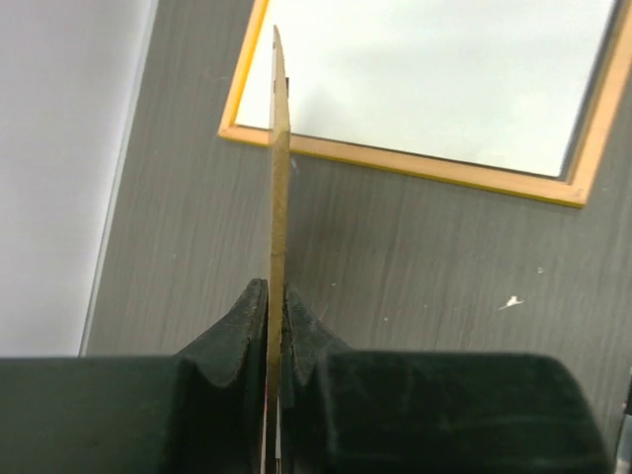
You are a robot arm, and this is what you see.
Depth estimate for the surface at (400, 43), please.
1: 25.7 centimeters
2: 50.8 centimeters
2
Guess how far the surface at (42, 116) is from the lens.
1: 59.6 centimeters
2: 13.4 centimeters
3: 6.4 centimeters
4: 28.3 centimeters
1
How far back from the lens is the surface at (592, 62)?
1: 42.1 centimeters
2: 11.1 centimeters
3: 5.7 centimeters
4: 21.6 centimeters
1
